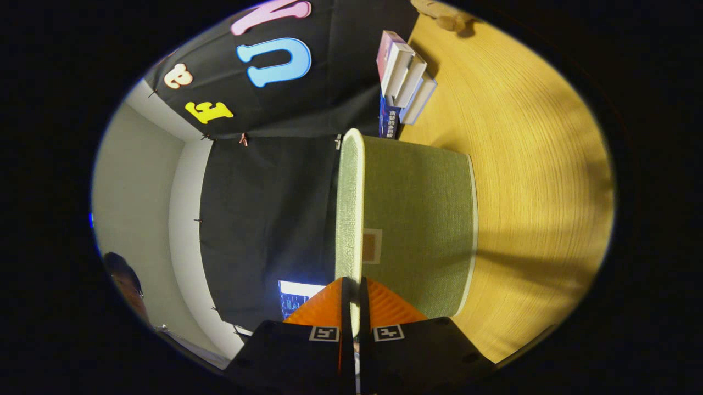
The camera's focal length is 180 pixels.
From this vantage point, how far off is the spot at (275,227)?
The spot at (275,227) lies at roughly 1067mm from the camera.
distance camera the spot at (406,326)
Seen from the camera, the spot at (406,326) lies at a depth of 65mm.
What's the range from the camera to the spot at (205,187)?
Judging by eye, the spot at (205,187) is 1133mm from the camera.
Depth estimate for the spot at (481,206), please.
Along the camera's viewing axis, the spot at (481,206) is 191mm out.
